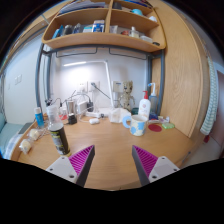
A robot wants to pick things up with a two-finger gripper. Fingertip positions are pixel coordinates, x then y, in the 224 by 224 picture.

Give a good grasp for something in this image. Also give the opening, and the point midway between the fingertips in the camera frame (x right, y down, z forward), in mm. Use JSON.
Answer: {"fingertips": [[88, 122], [99, 120]], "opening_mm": 75, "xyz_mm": [-114, 62, 526]}

